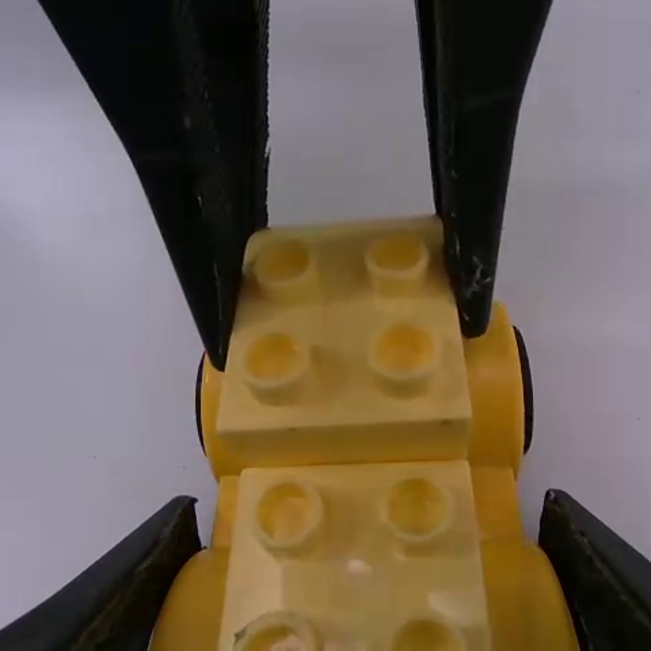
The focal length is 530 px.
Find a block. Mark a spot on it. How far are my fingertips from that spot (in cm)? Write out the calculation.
Where the fingertips would meet: pixel (371, 526), depth ≈ 9.5 cm
Block: pixel (356, 556), depth ≈ 6.4 cm
Ahead = object depth - fingertip depth = 6.4 - 9.5 = -3.1 cm
Right of the fingertips ≈ -0.2 cm
Down from the fingertips ≈ -0.8 cm
Straight-line distance = sqrt(ahead^2 + right^2 + down^2) = sqrt((-3.1)^2 + (-0.2)^2 + (-0.8)^2) = 3.2 cm
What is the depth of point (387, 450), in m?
0.07
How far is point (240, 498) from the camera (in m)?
0.07
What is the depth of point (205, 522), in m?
0.11
